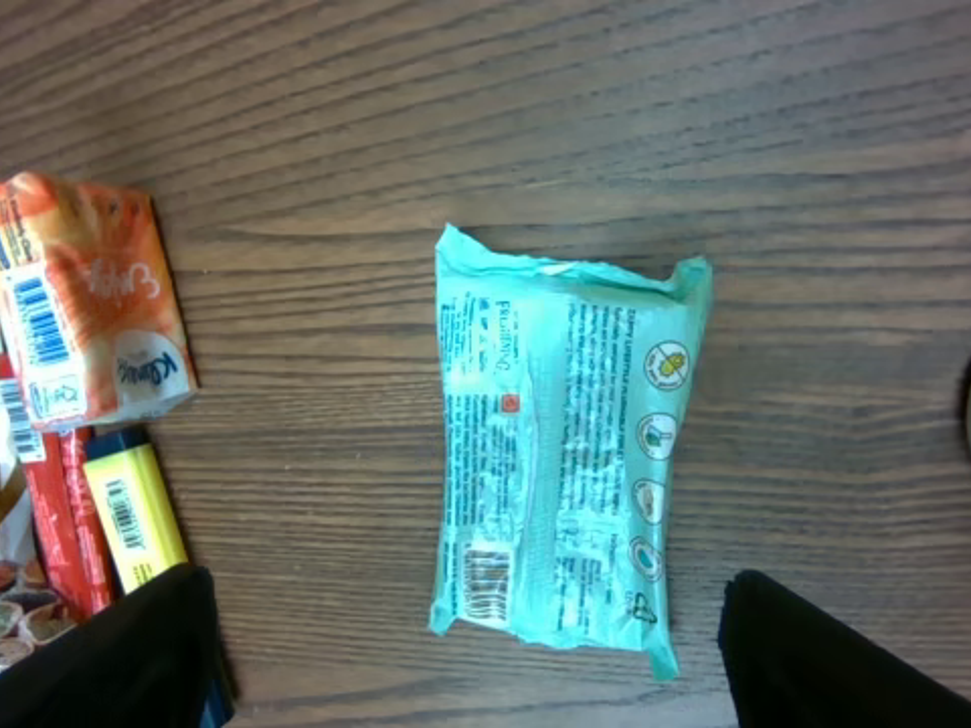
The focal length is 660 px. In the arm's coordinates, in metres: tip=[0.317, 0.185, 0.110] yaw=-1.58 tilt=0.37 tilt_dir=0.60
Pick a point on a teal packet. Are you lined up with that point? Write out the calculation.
Teal packet: at (571, 336)
Going straight down, the gripper lands at: (548, 442)
Offset right in the image ≈ 0.006 m
Offset up in the image ≈ 0.031 m
Image right, in the arm's axes = (cos(yaw), sin(yaw)) = (cos(-1.58), sin(-1.58)) = (-0.009, -1.000)
Image up, in the arm's axes = (-sin(yaw), cos(yaw)) = (1.000, -0.009)
Move = offset right * image right + offset up * image up = 0.006 * (-0.009, -1.000) + 0.031 * (1.000, -0.009) = (0.031, -0.006) m
New position = tip + move = (0.317, 0.185) + (0.031, -0.006) = (0.348, 0.179) m
Distance to move = sqrt(0.031^2 + (-0.006)^2) = 0.032 m
Lined up (within 0.02 m)? 0.032 >= 0.02, so no
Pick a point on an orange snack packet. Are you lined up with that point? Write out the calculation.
Orange snack packet: at (67, 235)
Going straight down, the gripper lands at: (548, 442)
Offset right in the image ≈ -0.142 m
Offset up in the image ≈ 0.059 m
Image right, in the arm's axes = (cos(yaw), sin(yaw)) = (cos(-1.58), sin(-1.58)) = (-0.009, -1.000)
Image up, in the arm's axes = (-sin(yaw), cos(yaw)) = (1.000, -0.009)
Move = offset right * image right + offset up * image up = -0.142 * (-0.009, -1.000) + 0.059 * (1.000, -0.009) = (0.060, 0.141) m
New position = tip + move = (0.317, 0.185) + (0.060, 0.141) = (0.377, 0.326) m
Distance to move = sqrt(0.060^2 + 0.141^2) = 0.153 m
Lined up (within 0.02 m)? 0.153 >= 0.02, so no
